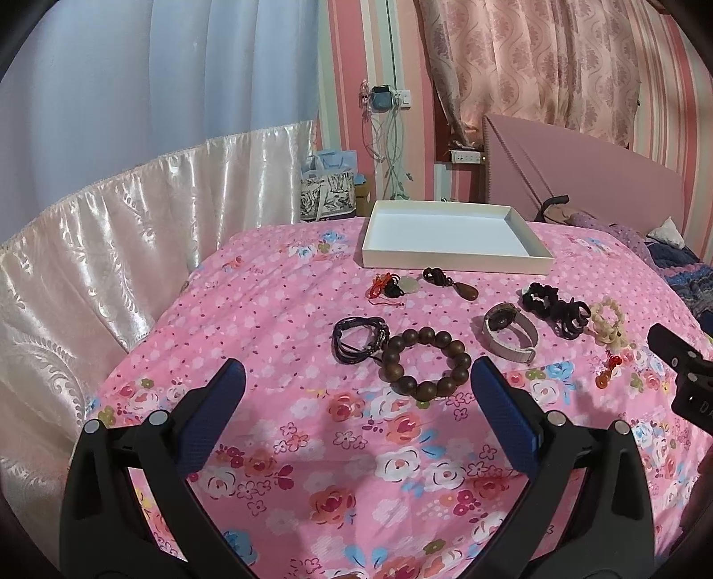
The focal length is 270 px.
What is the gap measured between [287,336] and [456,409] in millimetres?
211

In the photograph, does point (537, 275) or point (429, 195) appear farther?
point (429, 195)

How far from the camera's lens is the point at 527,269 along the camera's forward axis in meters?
0.396

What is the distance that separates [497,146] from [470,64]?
16.45 inches

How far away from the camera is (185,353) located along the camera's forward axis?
0.982 ft

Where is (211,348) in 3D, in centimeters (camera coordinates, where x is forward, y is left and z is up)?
(30.9, 18.2, -8.1)

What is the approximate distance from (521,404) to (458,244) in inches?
18.20

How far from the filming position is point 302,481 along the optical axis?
0.598ft

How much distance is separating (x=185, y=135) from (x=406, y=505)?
0.599 metres

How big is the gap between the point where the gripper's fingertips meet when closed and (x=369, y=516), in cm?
14.4

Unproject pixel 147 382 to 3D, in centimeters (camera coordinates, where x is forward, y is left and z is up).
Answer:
(23.7, 24.1, -11.4)

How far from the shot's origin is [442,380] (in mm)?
245

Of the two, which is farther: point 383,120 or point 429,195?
point 429,195

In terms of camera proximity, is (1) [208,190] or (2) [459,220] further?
(2) [459,220]

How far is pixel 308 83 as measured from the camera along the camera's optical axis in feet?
3.239

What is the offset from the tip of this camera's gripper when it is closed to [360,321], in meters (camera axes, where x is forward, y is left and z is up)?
(0.205, -0.006, -0.010)

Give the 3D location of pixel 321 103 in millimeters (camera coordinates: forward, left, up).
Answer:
(1088, 161, 846)

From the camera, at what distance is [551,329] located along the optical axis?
0.965ft

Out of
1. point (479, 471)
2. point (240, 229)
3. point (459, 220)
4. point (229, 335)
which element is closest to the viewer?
point (479, 471)

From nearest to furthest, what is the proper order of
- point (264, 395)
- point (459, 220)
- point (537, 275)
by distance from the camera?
point (264, 395)
point (537, 275)
point (459, 220)

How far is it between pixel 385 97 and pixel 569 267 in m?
1.062

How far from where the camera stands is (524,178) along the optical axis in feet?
3.490

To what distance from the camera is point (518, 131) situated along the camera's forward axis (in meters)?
0.985

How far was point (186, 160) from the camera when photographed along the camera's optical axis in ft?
1.295

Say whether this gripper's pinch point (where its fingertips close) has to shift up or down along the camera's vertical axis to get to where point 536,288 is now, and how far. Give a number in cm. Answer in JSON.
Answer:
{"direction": "up", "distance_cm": 2.8}

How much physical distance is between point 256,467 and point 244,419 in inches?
2.17

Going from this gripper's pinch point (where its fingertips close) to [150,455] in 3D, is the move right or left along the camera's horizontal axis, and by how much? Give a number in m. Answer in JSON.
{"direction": "left", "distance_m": 0.052}
